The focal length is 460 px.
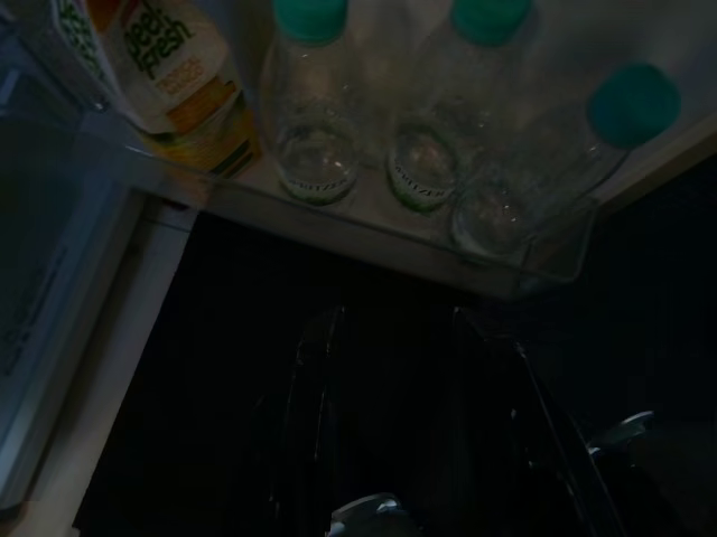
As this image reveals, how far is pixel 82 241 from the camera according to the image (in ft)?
1.294

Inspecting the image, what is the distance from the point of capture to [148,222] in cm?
47.5

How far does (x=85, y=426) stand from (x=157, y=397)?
0.073m

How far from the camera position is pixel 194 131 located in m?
0.258

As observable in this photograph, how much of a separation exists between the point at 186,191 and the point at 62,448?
285 mm

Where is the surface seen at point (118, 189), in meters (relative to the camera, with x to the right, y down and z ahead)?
(-0.223, -0.071, 0.412)

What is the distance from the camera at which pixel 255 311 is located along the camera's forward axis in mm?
452

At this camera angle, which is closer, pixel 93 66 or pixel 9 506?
pixel 93 66

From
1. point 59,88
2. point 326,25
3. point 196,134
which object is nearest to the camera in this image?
point 326,25

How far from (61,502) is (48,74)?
37.9 centimetres

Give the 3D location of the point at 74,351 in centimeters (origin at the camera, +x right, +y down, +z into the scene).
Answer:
(-26.8, 7.9, 42.0)

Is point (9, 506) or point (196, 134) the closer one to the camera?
point (196, 134)

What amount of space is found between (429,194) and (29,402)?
38.1 centimetres

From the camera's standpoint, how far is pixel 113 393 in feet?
1.448

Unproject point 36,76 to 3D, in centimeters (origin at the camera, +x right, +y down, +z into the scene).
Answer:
(-25.9, -15.1, 35.8)

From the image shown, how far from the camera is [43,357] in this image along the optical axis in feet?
1.274

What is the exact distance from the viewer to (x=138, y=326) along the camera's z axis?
45.5cm

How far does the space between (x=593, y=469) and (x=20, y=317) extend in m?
0.426

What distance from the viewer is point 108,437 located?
0.432 meters

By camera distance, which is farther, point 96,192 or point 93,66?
point 96,192

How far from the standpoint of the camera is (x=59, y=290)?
0.387 metres

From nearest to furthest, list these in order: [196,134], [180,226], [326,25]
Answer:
[326,25] < [196,134] < [180,226]
